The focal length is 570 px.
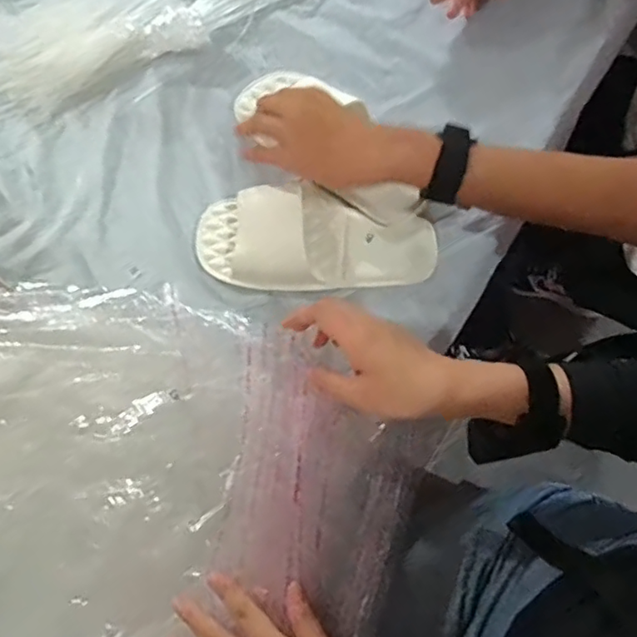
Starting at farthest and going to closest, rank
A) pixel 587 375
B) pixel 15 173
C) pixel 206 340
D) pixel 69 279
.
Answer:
pixel 15 173 > pixel 69 279 > pixel 206 340 > pixel 587 375

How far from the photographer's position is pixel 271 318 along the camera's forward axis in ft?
1.694

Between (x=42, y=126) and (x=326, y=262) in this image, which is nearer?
(x=326, y=262)

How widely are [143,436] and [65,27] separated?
473 mm

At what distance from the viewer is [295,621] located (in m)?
0.431

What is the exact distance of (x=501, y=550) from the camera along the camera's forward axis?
19.39 inches

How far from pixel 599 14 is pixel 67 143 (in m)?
0.618

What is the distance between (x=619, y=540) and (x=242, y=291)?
0.382 m

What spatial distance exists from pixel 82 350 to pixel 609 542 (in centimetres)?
46.0

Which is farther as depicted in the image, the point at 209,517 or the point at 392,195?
the point at 392,195

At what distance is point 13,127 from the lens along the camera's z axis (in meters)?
0.648

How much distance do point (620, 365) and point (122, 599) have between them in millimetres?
415

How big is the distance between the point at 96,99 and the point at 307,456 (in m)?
0.466

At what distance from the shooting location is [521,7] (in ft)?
1.989

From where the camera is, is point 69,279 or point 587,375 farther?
point 69,279

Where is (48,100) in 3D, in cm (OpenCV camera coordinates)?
(-29.7, -24.4, 65.1)

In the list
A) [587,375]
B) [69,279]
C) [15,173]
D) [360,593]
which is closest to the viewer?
[587,375]

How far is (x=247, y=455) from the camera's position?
482mm

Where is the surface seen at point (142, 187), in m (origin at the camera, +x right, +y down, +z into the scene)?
(-0.182, -0.139, 0.612)

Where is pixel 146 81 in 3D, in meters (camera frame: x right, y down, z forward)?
(-0.191, -0.268, 0.648)

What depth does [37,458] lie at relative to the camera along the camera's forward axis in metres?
0.501

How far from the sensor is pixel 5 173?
0.632 m

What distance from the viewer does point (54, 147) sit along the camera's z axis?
2.104ft
